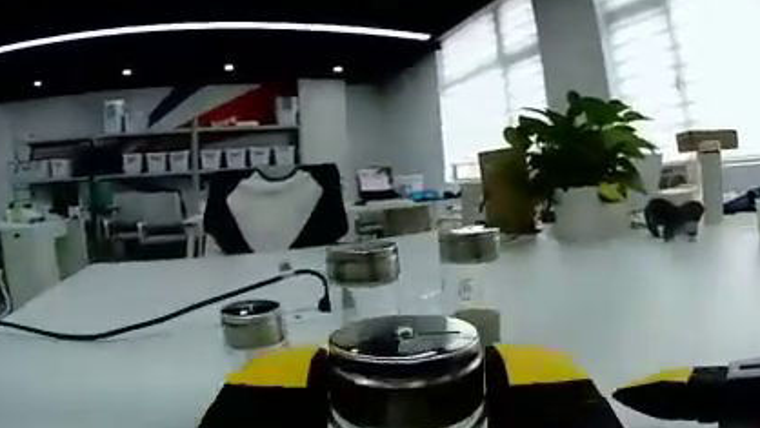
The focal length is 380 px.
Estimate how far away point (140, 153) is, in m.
4.092
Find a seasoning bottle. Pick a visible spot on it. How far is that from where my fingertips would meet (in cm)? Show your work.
Where the fingertips would meet: at (403, 327), depth ≈ 12.4 cm
Seasoning bottle: at (468, 248), depth ≈ 29.9 cm
Forward = object depth - fingertip depth = 29.9 - 12.4 = 17.5 cm
Right of the fingertips ≈ 4.8 cm
Down from the fingertips ≈ 0.4 cm
Straight-line distance = √(forward² + right² + down²) = √(17.5² + 4.8² + 0.4²) = 18.2 cm
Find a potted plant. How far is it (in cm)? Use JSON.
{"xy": [582, 152], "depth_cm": 83.8}
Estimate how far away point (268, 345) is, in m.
0.215
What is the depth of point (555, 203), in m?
0.888
